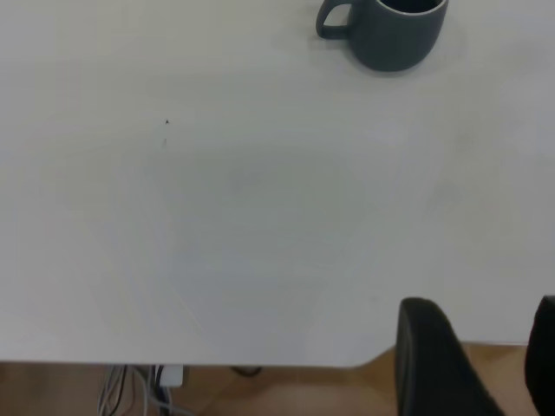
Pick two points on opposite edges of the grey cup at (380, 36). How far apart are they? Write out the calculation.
True span ≈ 12.0 cm
Edges: (320, 36), (438, 36)
Span in pixels = 438 − 320 = 118 px
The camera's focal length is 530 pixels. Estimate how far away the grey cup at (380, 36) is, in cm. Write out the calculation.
Depth = focal length × true span / span in pixels = 530 × 12.0 / 118 = 53.9 cm
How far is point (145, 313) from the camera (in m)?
0.471
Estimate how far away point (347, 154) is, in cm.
52.6
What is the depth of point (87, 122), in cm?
52.7
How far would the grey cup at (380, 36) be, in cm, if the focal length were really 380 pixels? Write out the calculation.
Depth = focal length × true span / span in pixels = 380 × 12.0 / 118 = 38.6 cm
